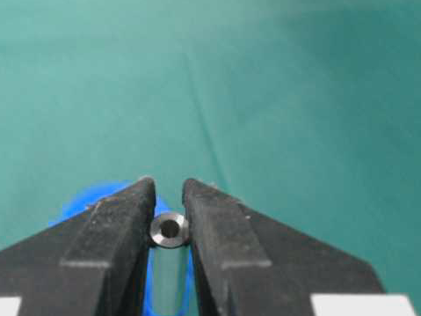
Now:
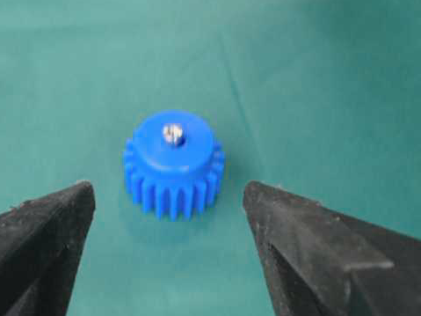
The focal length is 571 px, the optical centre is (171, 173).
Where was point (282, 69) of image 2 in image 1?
[268, 106]
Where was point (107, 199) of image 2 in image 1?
hidden
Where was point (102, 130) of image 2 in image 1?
[21, 196]
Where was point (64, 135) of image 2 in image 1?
out of view
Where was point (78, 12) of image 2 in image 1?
out of view
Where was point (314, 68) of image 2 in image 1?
[308, 104]
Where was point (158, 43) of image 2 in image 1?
[103, 70]
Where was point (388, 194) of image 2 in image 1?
[419, 286]
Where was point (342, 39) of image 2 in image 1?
[342, 65]
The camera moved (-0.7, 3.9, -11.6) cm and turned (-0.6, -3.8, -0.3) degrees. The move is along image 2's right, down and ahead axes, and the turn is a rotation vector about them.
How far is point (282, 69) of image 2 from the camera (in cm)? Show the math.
Same point in image 1: (268, 106)
Lens distortion: small
Corrected for the turn = (268, 106) rotated by (0.6, 3.8, 0.3) degrees = (308, 100)
Parallax in y = 100 − 69 = 31 px
Pixels from centre = 100 − 173 = -73 px
Depth = (focal length × move down − pixels from centre × move ahead) / parallax = (571 × 3.9 − (-73) × (-11.6)) / 31 = (2226.9 − 846.8) / 31 = 1380.1 / 31 = 44.5 cm
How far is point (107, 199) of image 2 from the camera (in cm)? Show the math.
Same point in image 1: hidden, so can't triangulate
Depth by eye ≈ 37.7 cm
